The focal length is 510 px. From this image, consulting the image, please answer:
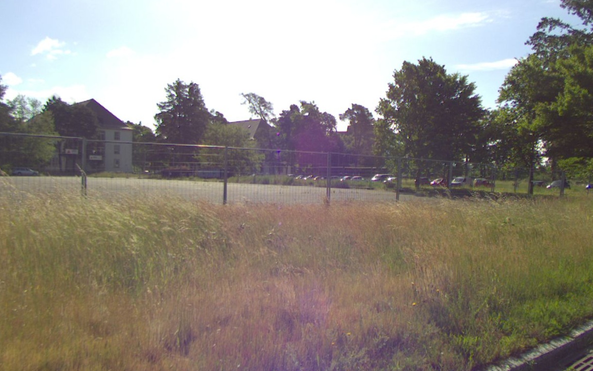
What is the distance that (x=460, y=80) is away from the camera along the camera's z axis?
42366 millimetres

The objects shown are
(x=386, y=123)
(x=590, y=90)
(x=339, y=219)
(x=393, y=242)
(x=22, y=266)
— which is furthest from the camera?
(x=386, y=123)

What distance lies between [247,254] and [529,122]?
33040 millimetres

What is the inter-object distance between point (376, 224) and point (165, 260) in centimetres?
433

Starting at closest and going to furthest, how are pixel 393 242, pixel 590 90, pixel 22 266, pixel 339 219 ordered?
pixel 22 266 < pixel 393 242 < pixel 339 219 < pixel 590 90

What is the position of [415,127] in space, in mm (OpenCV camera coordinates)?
(10394, -4865, 44728)

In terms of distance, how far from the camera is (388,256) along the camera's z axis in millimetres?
6987

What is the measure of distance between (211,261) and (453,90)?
39035 mm

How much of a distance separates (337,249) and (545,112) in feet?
99.8

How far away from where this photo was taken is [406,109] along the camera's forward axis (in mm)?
43730

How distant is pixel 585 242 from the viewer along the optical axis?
8.23 m

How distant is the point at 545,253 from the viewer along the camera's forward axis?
7.56 metres

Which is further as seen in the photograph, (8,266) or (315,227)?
(315,227)

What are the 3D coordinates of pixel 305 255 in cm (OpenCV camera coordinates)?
(12, 91, 686)

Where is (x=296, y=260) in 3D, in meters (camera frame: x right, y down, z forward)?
(0.00, 0.95, 6.63)

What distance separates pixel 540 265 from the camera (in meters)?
6.64

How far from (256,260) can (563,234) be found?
17.2ft

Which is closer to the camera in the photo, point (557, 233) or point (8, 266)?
point (8, 266)

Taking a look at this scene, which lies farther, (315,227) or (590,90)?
(590,90)

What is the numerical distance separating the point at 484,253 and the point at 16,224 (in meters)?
5.64

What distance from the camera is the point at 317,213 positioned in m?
9.62

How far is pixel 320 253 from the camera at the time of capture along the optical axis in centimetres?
708

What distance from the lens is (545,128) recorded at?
110 feet
